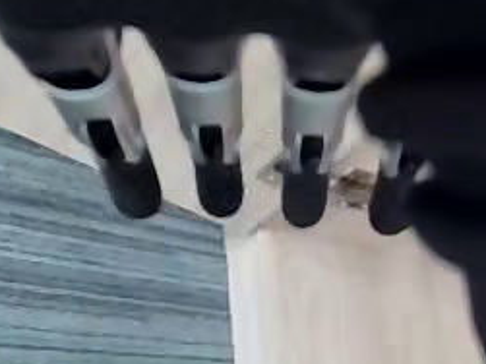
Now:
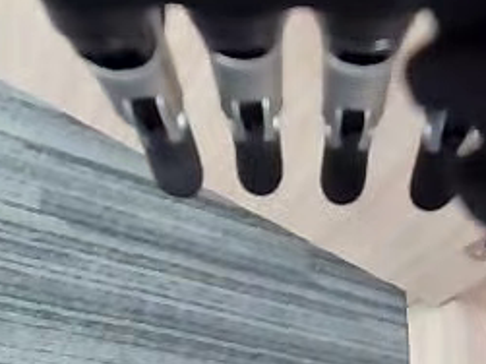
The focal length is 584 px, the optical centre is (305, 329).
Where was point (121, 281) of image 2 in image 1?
out of view
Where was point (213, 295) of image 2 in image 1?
out of view
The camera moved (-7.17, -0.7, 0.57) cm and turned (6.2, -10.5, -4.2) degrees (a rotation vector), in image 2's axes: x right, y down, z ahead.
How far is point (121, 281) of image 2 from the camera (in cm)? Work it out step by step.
Same point in image 1: out of view, so can't triangulate
Depth ≈ 47.6 cm
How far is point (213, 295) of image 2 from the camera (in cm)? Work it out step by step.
Same point in image 1: out of view, so can't triangulate
Depth ≈ 51.2 cm
